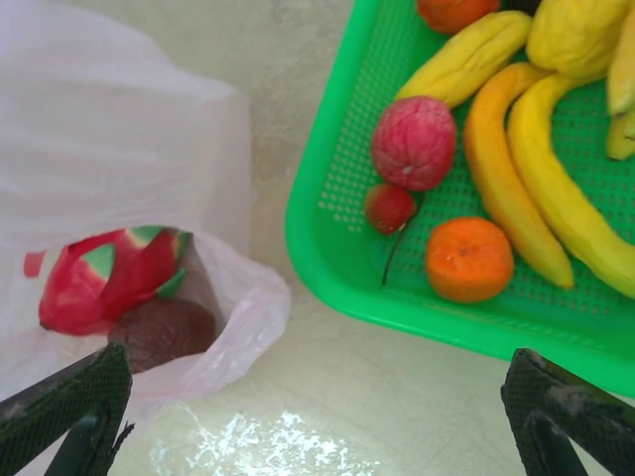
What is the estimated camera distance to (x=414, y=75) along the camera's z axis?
0.323 metres

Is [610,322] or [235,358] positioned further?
[610,322]

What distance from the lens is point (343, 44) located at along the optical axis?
0.287 m

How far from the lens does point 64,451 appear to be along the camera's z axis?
75 mm

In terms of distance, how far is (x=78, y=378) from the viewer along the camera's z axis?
2.91 inches

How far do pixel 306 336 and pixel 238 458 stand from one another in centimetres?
11.3

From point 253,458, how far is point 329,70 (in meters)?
0.371

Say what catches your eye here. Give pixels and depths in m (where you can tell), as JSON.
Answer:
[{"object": "dragon fruit", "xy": [109, 278], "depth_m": 0.302}, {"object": "tray", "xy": [327, 248], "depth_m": 0.268}, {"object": "small red fruit", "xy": [389, 206], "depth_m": 0.303}, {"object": "bag", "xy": [119, 149]}]

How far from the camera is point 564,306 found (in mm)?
273

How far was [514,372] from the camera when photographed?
0.088 m

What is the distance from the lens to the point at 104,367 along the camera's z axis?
0.081 m

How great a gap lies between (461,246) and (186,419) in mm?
276

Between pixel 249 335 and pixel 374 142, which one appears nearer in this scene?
pixel 249 335

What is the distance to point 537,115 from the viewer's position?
0.943 feet

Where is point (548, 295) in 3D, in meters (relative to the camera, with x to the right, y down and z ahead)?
(0.167, 0.043, 0.278)

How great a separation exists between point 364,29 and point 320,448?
32.1 cm

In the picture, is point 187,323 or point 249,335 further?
point 187,323

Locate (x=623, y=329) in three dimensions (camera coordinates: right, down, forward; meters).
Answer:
(0.200, 0.061, 0.251)
